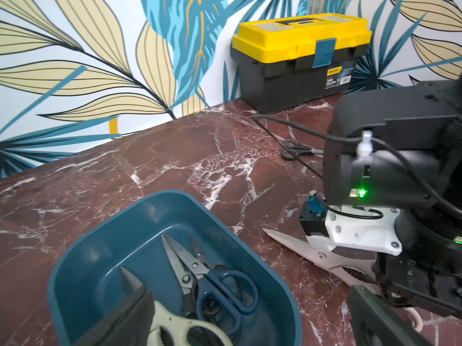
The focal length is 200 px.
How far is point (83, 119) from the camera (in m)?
0.460
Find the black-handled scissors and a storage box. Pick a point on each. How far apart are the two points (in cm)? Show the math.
Black-handled scissors: at (293, 147), depth ≈ 45.2 cm
Storage box: at (296, 56), depth ≈ 47.9 cm
Offset across the image ≈ 20.4 cm
Depth offset = 47.9 − 45.2 = 2.7 cm
Distance = √(offset across the image² + depth offset²) = √(20.4² + 2.7²) = 20.6 cm
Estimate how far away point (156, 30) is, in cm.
46.5
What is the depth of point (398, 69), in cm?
57.3
